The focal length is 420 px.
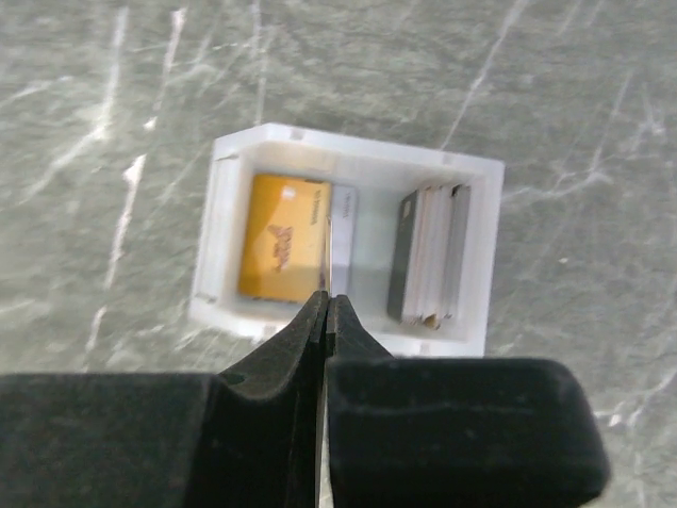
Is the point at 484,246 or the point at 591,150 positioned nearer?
the point at 484,246

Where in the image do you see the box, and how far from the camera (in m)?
(349, 147), 0.241 m

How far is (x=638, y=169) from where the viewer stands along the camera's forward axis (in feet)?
1.11

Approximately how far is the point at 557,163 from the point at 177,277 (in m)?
0.31

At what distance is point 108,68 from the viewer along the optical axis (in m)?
0.31

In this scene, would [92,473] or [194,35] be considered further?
[194,35]

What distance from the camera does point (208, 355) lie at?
30.4cm

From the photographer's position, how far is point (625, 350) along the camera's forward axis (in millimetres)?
331

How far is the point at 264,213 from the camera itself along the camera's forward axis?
30.3 centimetres

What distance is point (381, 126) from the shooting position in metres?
0.32

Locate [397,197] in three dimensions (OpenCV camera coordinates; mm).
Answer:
(45, -43, 321)

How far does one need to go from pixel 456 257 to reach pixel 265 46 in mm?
214

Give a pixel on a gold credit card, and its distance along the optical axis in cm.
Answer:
(283, 248), 30.5 cm

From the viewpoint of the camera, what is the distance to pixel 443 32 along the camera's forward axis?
0.33 m

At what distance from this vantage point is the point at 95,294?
0.983 feet

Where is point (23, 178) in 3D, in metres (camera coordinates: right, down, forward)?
(-0.225, -0.054, 0.299)

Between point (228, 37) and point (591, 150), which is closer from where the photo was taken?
point (228, 37)

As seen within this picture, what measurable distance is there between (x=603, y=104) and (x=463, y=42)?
0.420 feet

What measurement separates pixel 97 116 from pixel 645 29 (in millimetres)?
447
